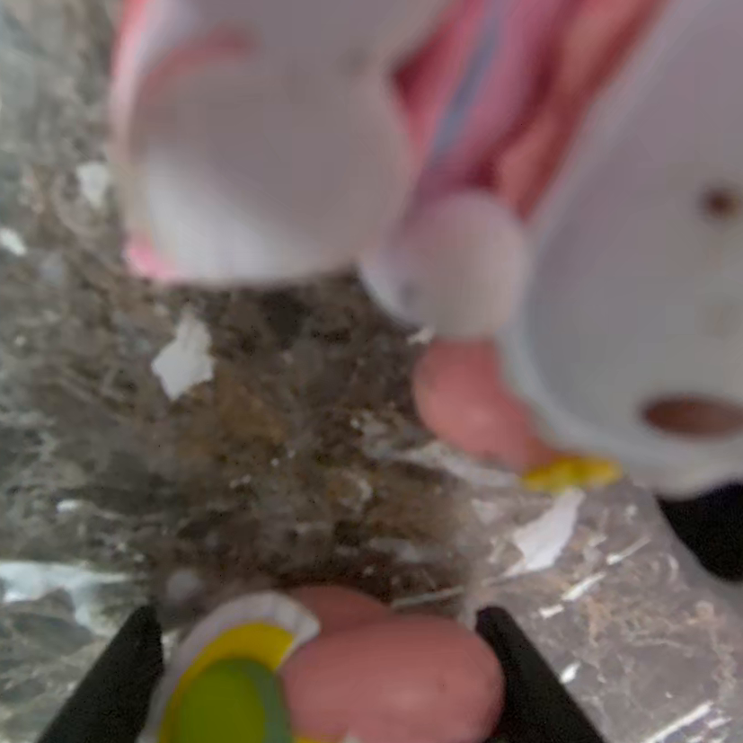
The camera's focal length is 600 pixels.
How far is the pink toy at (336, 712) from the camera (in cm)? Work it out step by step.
True size ≈ 4.3 cm
Edge pixels: (149, 712), (499, 712)
Size in pixels = 499 - 149 = 350 px
Distance from the camera = focal length · true size / size in pixels = 600 · 4.3 / 350 = 7.4 cm
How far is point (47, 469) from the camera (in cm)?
7.7
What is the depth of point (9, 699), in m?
0.105
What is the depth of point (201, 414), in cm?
7.7
